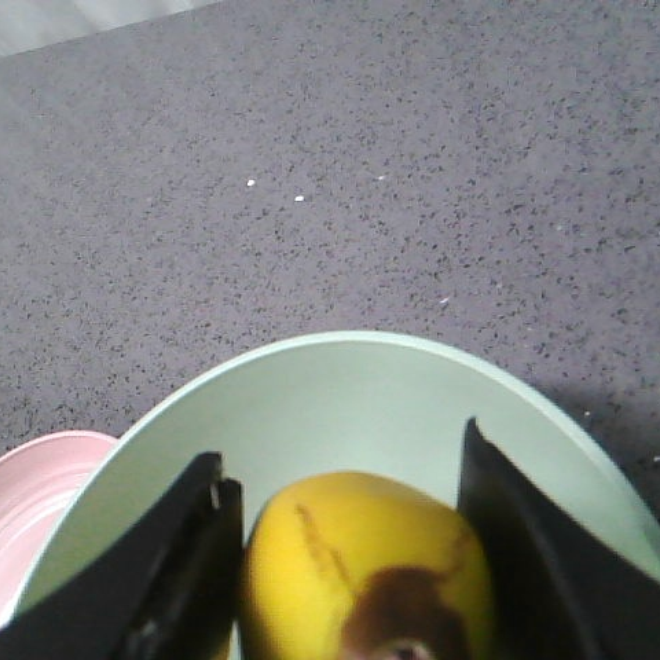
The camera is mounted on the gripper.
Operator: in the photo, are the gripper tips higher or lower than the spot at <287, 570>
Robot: higher
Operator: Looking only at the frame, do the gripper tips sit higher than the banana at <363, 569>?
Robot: yes
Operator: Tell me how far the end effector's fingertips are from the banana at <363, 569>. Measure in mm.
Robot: roughly 40 millimetres
